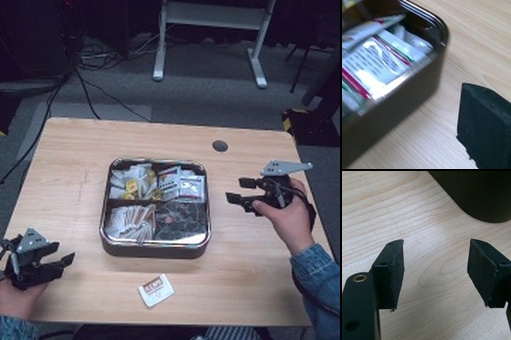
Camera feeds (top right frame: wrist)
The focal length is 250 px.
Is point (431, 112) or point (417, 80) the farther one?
point (431, 112)

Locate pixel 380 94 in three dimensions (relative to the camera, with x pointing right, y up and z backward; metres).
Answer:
(-0.036, -0.007, -0.189)

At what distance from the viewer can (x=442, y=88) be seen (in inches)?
10.94

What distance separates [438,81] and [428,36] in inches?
1.89

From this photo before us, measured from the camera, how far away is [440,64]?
0.241 m

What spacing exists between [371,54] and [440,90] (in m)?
0.089

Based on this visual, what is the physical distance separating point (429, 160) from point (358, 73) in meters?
0.100

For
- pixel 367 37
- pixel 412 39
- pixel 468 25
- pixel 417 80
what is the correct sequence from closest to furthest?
1. pixel 417 80
2. pixel 367 37
3. pixel 412 39
4. pixel 468 25

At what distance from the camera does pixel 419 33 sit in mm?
270

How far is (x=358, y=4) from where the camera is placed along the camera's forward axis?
283 millimetres

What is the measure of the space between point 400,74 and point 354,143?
67 mm

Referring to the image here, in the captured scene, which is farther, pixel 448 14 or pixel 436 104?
pixel 448 14

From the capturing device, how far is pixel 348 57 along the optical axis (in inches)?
8.85

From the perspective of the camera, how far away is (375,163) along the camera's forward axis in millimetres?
218

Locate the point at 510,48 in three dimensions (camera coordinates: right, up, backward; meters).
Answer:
(0.098, 0.043, -0.326)

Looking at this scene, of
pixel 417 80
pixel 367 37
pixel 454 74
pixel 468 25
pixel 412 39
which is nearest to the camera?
pixel 417 80

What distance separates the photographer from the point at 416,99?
0.242 m

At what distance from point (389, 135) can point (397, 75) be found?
0.197 ft

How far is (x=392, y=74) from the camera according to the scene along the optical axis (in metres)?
0.218

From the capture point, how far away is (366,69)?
21.9 cm

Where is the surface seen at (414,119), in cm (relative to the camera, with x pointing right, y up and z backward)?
(-1.3, -3.5, -25.1)

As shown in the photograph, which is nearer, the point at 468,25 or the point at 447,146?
the point at 447,146

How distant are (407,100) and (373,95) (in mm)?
34
